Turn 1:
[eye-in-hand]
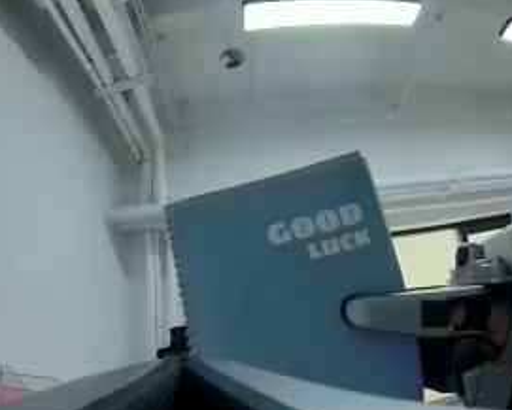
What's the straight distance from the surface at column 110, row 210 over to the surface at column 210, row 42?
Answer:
4.8 ft
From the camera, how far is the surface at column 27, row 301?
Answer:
3.1 ft
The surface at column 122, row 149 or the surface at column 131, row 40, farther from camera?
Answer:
The surface at column 122, row 149
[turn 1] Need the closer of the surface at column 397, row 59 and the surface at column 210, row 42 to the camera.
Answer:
The surface at column 210, row 42
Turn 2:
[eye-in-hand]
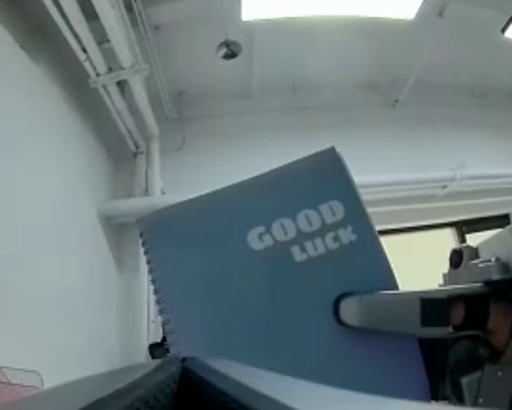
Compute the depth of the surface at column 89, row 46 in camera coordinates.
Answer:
3.9 ft
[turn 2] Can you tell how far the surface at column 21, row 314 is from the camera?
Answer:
3.1 ft
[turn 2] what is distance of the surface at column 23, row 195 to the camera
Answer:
3.4 ft
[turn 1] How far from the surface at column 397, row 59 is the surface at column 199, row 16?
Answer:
5.6 ft
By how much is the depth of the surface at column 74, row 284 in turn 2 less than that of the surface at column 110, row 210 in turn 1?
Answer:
1.7 ft
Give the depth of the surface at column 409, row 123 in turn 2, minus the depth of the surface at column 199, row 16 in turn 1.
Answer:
3.1 ft
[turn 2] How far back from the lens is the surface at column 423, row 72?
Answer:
8.4 ft
